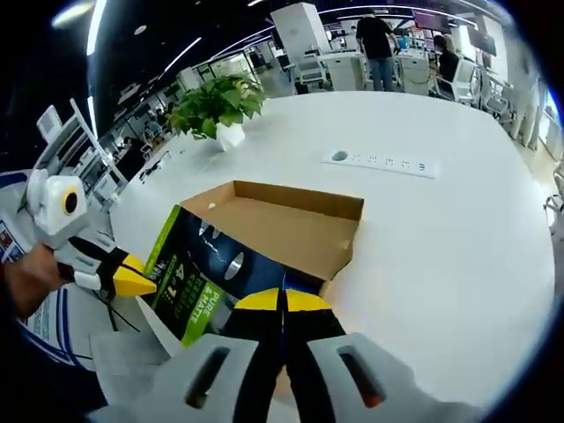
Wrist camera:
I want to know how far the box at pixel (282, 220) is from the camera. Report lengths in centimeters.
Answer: The box at pixel (282, 220) sits about 31.9 cm away.
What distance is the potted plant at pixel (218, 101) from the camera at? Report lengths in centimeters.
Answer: Around 52.1 cm.
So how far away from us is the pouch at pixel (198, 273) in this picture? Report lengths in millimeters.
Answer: 140 mm, roughly.
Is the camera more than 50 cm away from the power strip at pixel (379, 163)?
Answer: No
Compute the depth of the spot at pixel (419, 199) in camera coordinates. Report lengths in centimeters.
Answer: Roughly 28.9 cm.
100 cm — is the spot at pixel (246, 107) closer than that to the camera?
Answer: Yes
